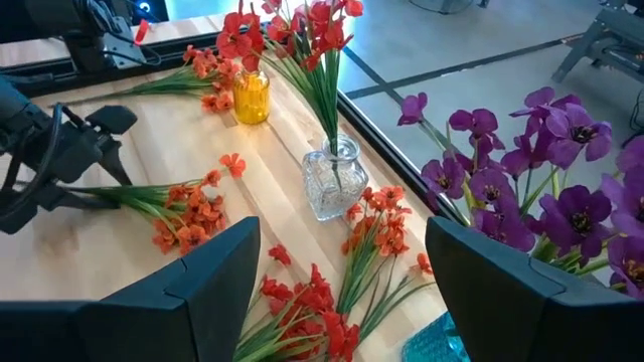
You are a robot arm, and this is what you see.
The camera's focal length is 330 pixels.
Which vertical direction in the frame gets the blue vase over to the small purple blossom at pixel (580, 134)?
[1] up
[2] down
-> 1
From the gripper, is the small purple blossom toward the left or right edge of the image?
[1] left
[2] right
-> 2
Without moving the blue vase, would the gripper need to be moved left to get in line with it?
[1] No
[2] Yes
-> 1
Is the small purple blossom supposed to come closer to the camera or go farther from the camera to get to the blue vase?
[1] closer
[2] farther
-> 2
